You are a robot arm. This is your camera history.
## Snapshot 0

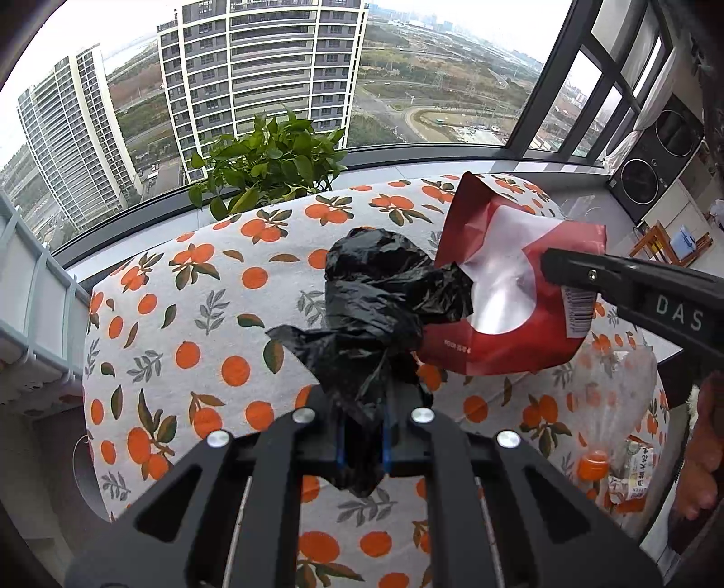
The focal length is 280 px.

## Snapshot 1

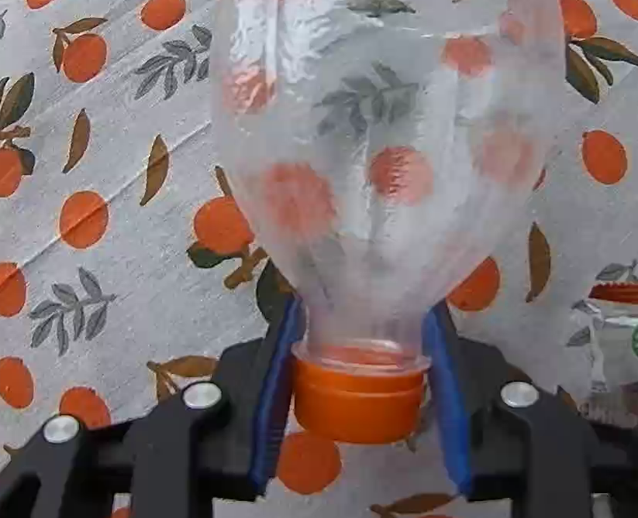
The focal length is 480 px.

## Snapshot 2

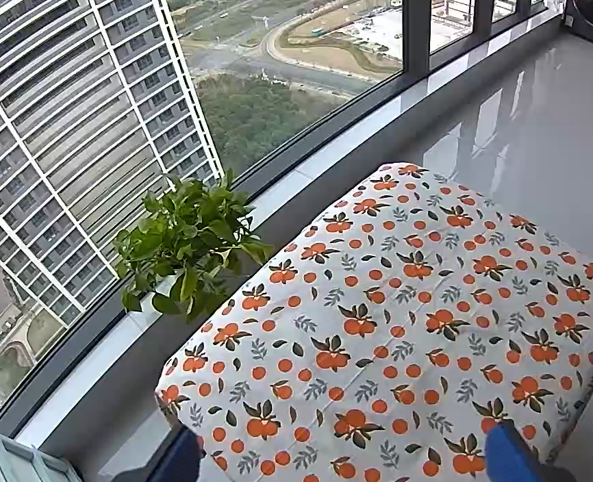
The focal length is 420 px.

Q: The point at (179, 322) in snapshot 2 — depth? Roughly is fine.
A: The camera is 1.32 m from the point at (179, 322) in snapshot 2.
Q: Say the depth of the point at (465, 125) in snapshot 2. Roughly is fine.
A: About 1.96 m from the camera.
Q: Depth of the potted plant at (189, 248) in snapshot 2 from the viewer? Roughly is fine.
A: About 1.09 m from the camera.
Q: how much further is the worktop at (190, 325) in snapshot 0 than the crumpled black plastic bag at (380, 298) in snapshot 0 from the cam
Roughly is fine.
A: It's 0.07 m deeper.
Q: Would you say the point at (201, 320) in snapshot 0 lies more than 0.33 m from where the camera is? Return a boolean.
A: false
